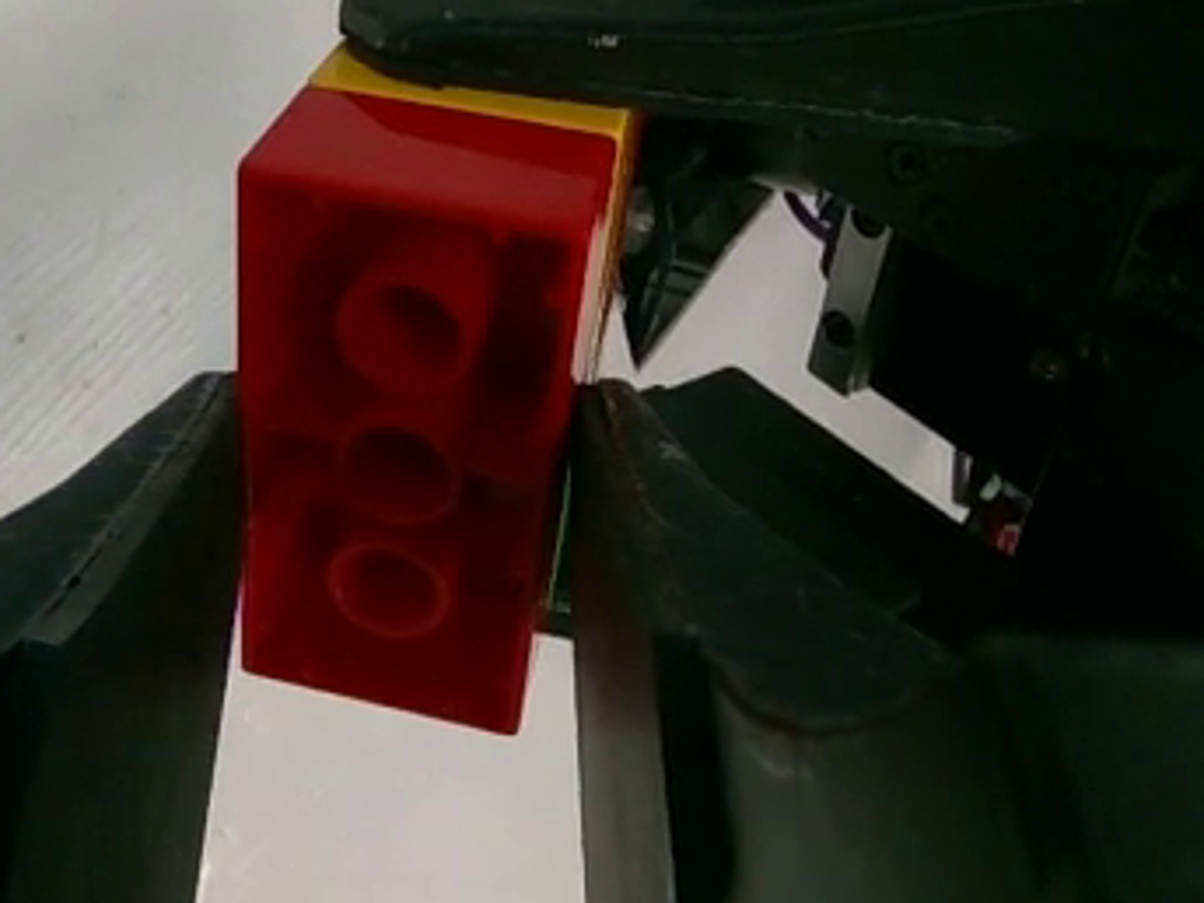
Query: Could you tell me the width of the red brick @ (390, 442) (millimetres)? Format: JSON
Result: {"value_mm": 32}
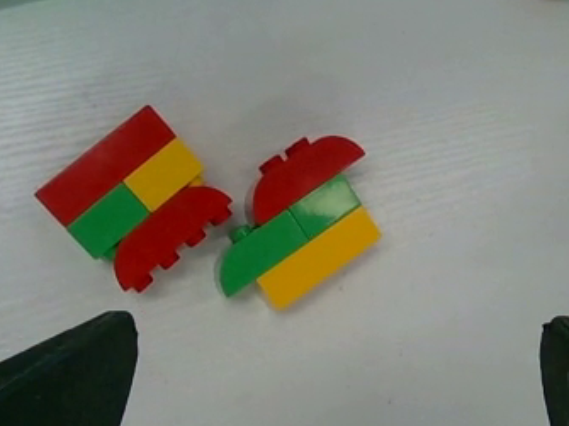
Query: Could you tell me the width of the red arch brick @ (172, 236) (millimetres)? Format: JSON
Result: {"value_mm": 20}
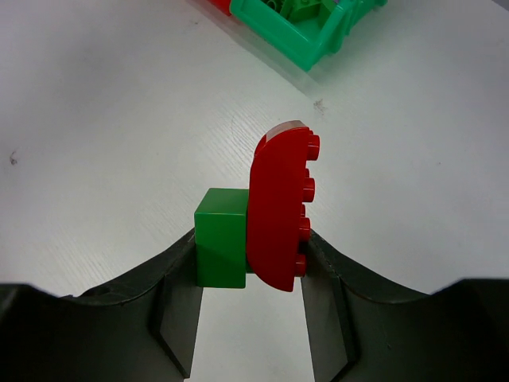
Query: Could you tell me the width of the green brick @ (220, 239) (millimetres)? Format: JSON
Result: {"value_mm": 20}
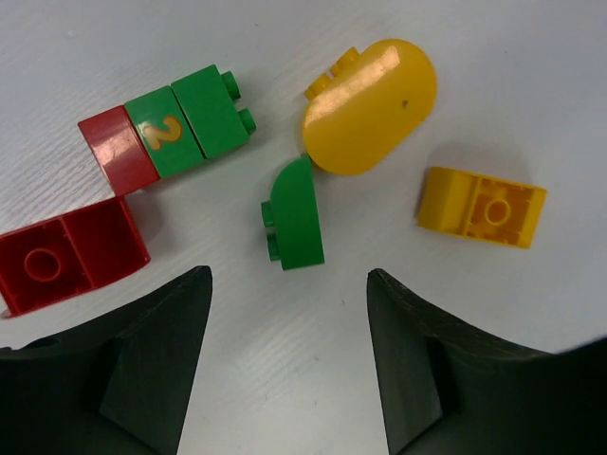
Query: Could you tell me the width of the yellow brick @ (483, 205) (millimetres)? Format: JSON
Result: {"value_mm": 31}
